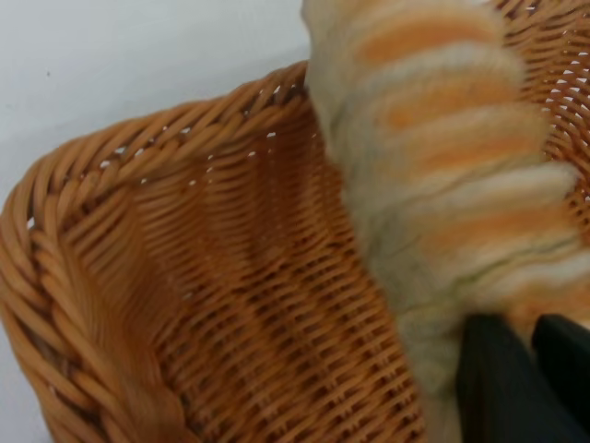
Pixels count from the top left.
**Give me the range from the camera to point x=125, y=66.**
28.2 centimeters

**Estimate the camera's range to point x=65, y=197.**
16.0 centimeters

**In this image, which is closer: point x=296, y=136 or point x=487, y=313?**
Point x=487, y=313

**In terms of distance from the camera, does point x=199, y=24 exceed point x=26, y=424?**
Yes

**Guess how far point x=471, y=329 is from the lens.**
11.7 centimeters

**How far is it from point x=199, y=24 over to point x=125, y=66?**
4.9 centimeters

